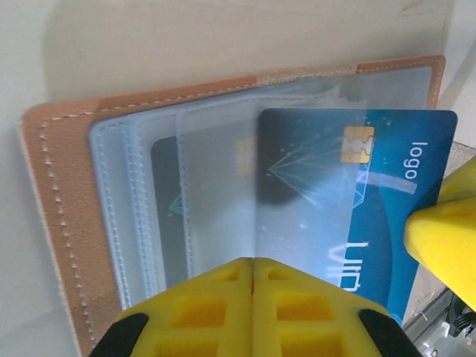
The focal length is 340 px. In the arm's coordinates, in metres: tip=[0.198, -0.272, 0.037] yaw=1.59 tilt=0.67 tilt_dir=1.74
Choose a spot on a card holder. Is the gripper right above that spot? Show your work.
Card holder: pixel (59, 167)
Going straight down, the gripper lands at: (217, 244)
Offset right in the picture ≈ -0.037 m
Offset up in the picture ≈ 0.036 m
Picture right, in the arm's axes = (cos(yaw), sin(yaw)) = (cos(1.59), sin(1.59)) = (-0.019, 1.000)
Picture up, in the arm's axes = (-sin(yaw), cos(yaw)) = (-1.000, -0.019)
Move = offset right × picture right + offset up × picture up = -0.037 × (-0.019, 1.000) + 0.036 × (-1.000, -0.019) = (-0.035, -0.038) m
Target = tip + move = (0.198, -0.272) + (-0.035, -0.038) = (0.163, -0.310) m
Distance to move = √((-0.035)² + (-0.038)²) = 0.052 m
Lined up (within 0.02 m)? 0.052 ≥ 0.02, so no
